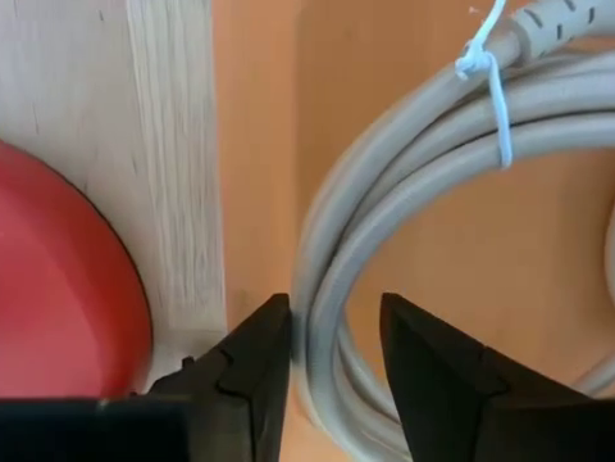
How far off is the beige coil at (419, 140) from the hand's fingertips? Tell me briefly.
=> I estimate 5 cm.
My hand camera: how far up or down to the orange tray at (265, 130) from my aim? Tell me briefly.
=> 4 cm up in the wrist view.
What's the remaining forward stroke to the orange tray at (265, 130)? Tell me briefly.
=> It's 4 cm.
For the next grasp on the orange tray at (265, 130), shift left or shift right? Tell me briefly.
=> I'd say left.
